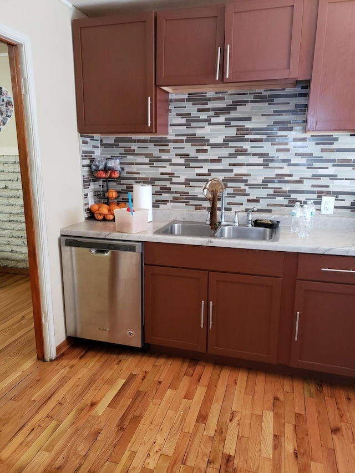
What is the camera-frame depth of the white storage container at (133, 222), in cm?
231.1
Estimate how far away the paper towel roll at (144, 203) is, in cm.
264.3
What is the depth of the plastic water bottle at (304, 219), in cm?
236.3
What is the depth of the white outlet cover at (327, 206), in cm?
246.1
